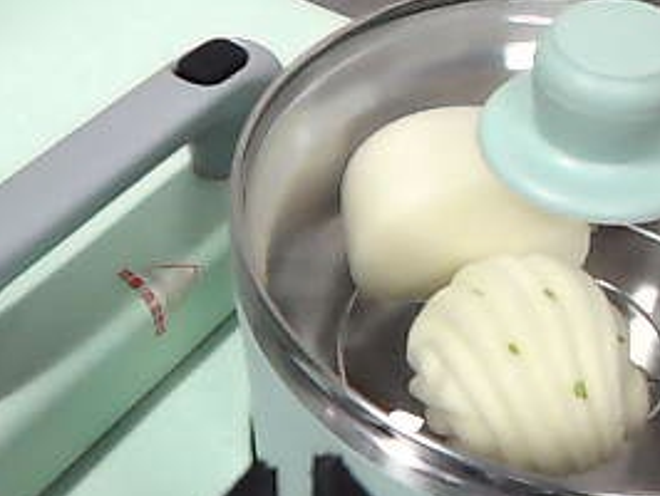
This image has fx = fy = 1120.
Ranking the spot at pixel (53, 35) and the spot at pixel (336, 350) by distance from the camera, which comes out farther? the spot at pixel (53, 35)
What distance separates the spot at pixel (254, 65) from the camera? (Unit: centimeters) 31.1 cm
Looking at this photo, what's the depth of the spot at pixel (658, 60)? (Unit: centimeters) 21.3 cm
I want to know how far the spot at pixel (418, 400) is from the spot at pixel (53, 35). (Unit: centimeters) 19.4 cm
